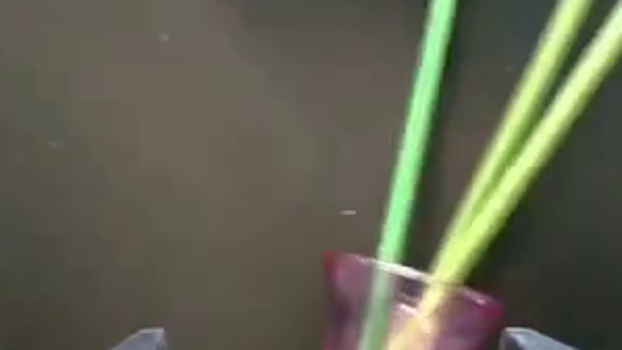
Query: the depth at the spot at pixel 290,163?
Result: I'd say 6.5 inches.
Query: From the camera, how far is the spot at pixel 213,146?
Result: Close to 6.7 inches.
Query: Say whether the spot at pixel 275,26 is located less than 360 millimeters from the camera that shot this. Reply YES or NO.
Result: YES
